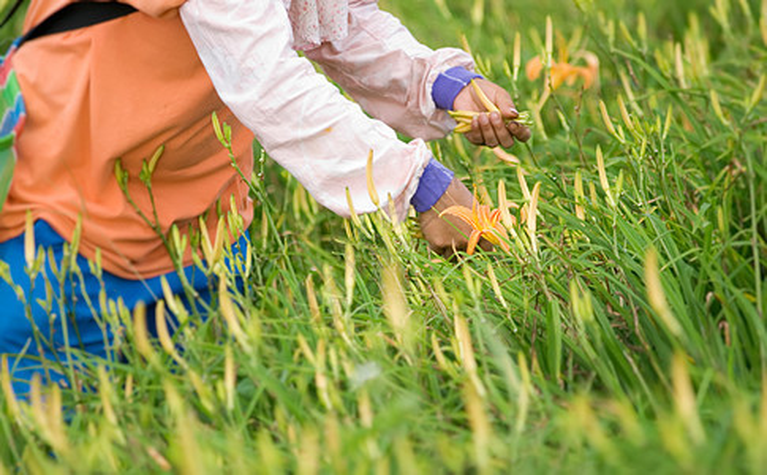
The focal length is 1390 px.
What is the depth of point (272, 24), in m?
1.86
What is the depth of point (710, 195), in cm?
212.3
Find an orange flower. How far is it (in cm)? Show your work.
Location: (481, 224)
Edge pixels: (451, 206), (508, 244)
Apparent size = sqrt((508 - 451)^2 + (244 - 206)^2) = 69 px
True size: about 9.5 cm
Depth = focal length * true size / apparent size = 1390 * 9.5 / 69 = 191.4 cm
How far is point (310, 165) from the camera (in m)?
1.91
